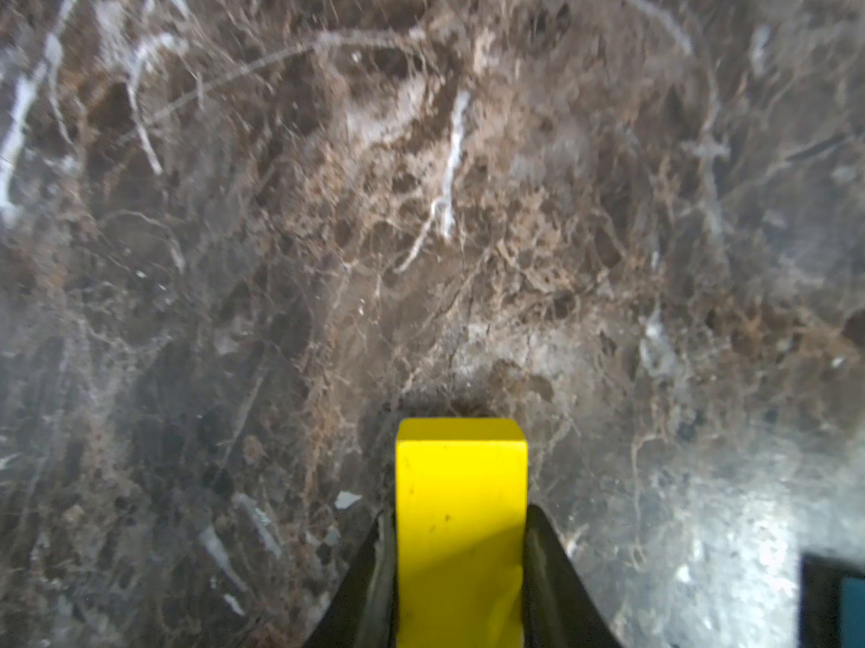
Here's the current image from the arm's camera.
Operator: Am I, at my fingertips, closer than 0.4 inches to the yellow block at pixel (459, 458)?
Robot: no
